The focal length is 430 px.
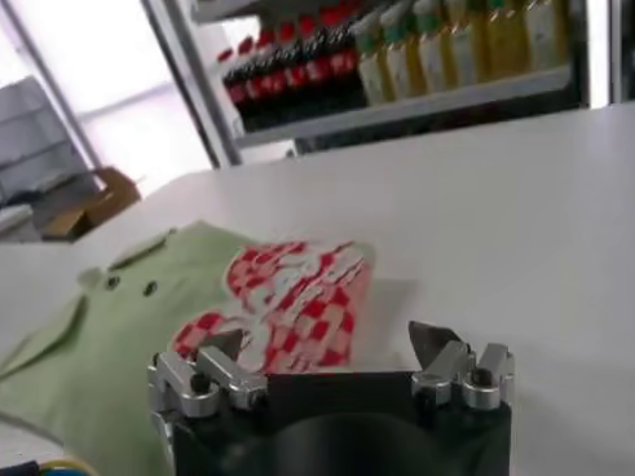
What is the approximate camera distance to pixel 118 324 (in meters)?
0.359

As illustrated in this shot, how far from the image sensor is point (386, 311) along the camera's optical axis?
0.286m

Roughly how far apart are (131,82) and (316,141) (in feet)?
4.905

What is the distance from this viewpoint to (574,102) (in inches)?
31.43

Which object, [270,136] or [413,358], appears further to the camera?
[270,136]

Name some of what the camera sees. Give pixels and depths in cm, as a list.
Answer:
- shirt [110,356]: 32.1 cm

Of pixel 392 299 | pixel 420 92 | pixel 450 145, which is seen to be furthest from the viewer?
pixel 420 92

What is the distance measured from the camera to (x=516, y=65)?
2.848 feet

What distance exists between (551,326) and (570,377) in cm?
3.5

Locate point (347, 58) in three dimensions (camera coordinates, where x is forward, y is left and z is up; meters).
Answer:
(1.029, -0.071, 0.428)

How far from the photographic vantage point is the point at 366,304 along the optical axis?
30.0 cm

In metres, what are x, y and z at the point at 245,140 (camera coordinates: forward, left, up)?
(1.294, 0.219, 0.293)

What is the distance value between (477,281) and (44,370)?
345 millimetres

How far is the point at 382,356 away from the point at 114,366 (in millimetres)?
195

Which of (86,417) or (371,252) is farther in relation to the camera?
(371,252)

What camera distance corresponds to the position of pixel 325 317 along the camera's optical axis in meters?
0.272

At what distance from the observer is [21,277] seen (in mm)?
610

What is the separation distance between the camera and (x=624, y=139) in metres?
0.369
